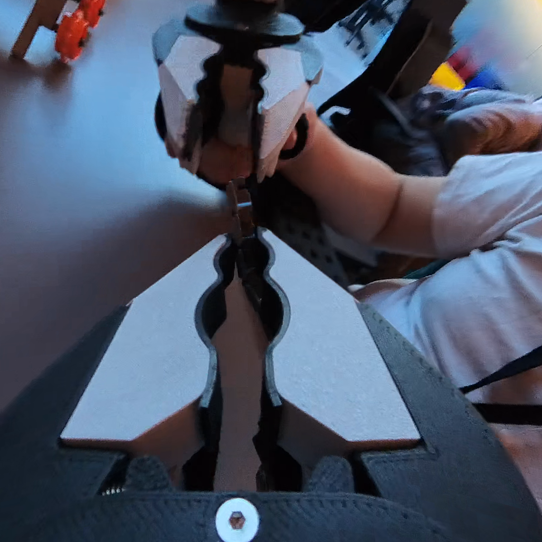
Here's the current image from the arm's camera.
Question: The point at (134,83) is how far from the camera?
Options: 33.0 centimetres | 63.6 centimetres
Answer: 33.0 centimetres

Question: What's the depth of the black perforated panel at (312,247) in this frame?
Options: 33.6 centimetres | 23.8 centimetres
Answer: 33.6 centimetres

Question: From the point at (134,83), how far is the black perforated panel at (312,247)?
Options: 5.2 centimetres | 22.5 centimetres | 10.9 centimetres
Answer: 22.5 centimetres

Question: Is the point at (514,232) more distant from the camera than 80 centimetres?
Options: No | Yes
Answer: No

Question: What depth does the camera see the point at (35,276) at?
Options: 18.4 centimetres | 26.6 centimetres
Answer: 18.4 centimetres

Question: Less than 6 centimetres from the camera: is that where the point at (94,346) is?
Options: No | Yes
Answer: No

